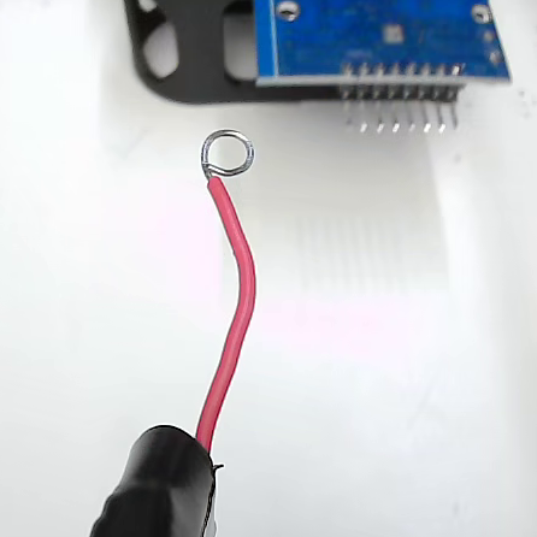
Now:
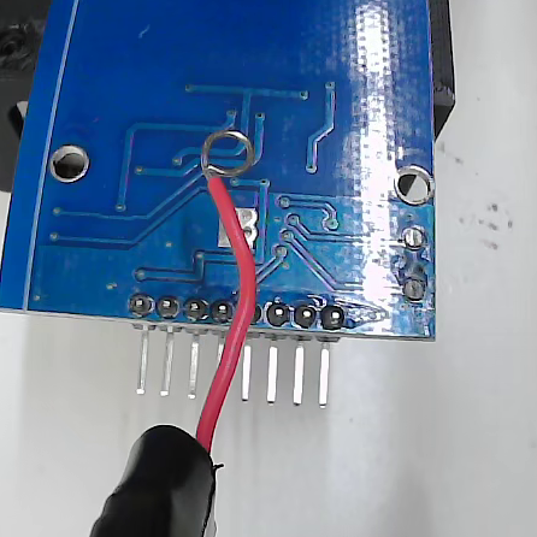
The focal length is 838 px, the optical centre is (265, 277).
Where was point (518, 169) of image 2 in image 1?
[532, 71]
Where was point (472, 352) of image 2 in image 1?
[528, 173]
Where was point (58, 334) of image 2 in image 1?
[246, 182]
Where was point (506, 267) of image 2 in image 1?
out of view
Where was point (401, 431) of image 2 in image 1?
[493, 222]
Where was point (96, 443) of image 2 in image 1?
[285, 247]
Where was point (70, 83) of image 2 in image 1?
out of view
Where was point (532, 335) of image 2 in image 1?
out of view
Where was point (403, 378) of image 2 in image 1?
[487, 190]
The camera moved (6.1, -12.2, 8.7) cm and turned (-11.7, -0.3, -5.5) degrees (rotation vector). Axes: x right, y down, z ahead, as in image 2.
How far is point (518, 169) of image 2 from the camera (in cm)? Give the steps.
In image 1: (532, 71)
Lens distortion: too large to triangulate
Estimated depth ≈ 24.8 cm
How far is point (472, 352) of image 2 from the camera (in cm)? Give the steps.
In image 1: (528, 173)
Lens distortion: too large to triangulate
Estimated depth ≈ 23.3 cm
